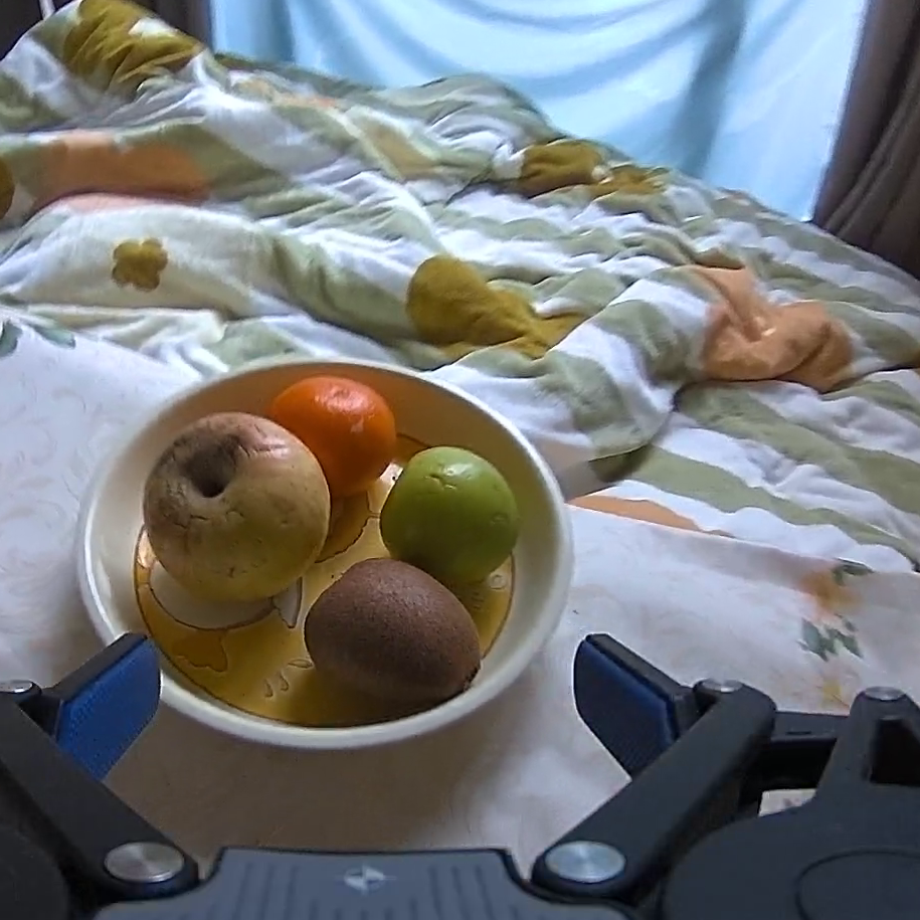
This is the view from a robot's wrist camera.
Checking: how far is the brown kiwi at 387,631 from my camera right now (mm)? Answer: 244 mm
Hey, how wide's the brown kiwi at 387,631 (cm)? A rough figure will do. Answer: 6 cm
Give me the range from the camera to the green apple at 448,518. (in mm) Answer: 272 mm
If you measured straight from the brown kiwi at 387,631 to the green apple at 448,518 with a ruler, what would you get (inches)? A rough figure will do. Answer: 2 in
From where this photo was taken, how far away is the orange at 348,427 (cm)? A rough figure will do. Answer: 31 cm
